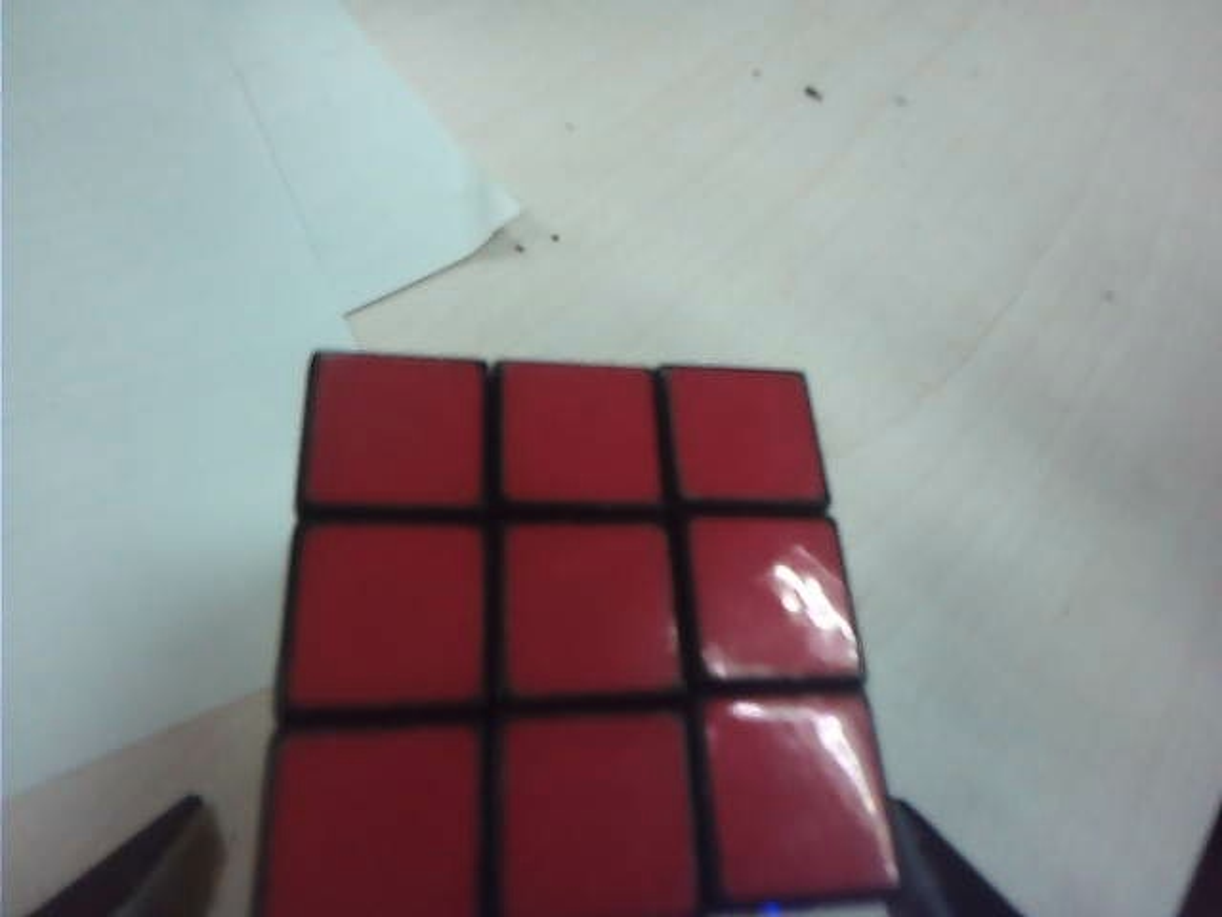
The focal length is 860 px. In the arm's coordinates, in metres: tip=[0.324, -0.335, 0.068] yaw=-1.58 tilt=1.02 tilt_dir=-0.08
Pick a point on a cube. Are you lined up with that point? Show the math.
Cube: pixel (575, 633)
Spot straight below the gripper: (542, 807)
Gap right in the image ≈ 0.001 m
Gap up in the image ≈ 0.013 m
Image right, in the arm's axes = (cos(yaw), sin(yaw)) = (cos(-1.58), sin(-1.58)) = (-0.009, -1.000)
Image up, in the arm's axes = (-sin(yaw), cos(yaw)) = (1.000, -0.009)
Move = gap right · image right + gap up · image up = 0.001 · (-0.009, -1.000) + 0.013 · (1.000, -0.009) = (0.013, -0.001) m
New position = tip + move = (0.324, -0.335) + (0.013, -0.001) = (0.337, -0.336) m
Length of the move = √(0.013² + (-0.001)²) = 0.013 m
Lined up (within 0.02 m)? 0.013 < 0.02, so yes
